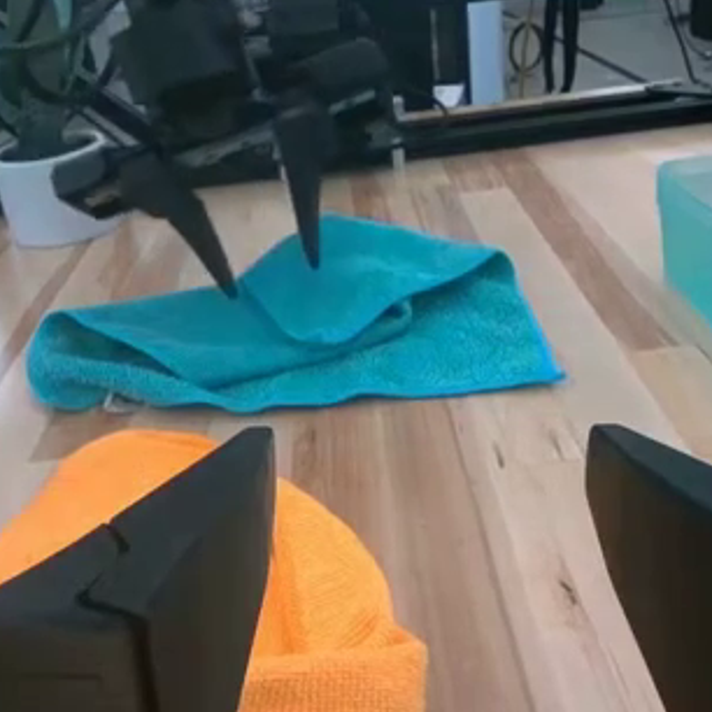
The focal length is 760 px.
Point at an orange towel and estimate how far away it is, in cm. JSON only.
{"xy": [317, 687], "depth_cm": 20.8}
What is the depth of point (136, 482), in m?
0.34
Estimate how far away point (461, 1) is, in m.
1.08
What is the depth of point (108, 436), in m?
0.36
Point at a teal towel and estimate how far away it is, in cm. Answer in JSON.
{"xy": [399, 322], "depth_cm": 43.1}
